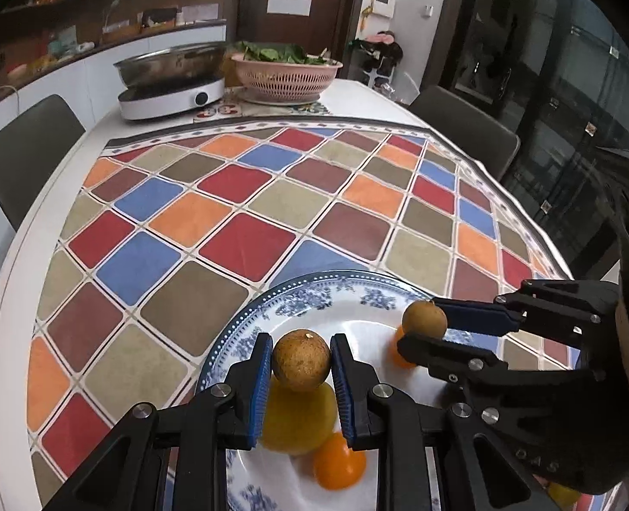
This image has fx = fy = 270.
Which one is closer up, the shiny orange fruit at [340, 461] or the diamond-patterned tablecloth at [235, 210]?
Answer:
the shiny orange fruit
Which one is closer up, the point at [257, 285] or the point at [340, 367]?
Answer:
the point at [340, 367]
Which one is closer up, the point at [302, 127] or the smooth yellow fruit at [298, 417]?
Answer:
the smooth yellow fruit at [298, 417]
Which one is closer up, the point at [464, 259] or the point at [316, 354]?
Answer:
the point at [316, 354]
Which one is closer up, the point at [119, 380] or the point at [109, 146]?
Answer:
the point at [119, 380]
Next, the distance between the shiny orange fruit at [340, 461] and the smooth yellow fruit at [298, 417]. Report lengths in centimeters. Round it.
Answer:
4 cm
